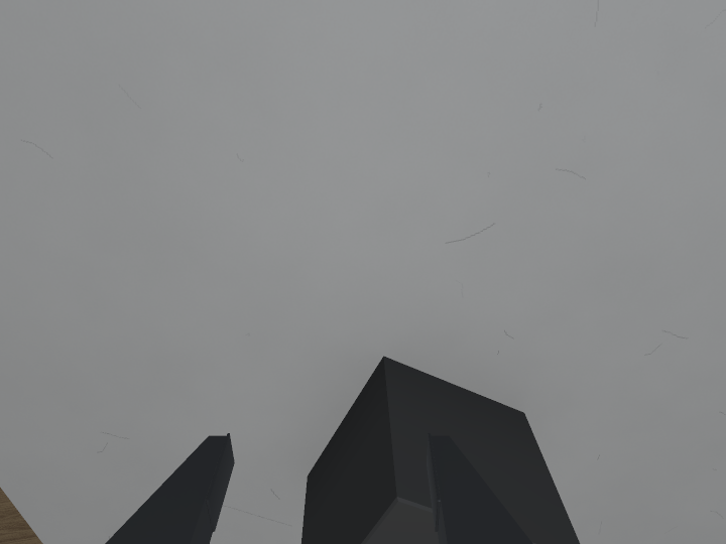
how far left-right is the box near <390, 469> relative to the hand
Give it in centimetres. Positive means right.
1.7

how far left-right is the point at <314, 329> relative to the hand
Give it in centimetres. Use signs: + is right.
-1.2

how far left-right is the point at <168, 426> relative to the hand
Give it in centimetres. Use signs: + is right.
-8.0

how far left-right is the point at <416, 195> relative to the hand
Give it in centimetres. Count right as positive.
2.7

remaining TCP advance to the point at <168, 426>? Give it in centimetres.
8.2

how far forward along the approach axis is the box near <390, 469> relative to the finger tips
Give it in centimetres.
2.6

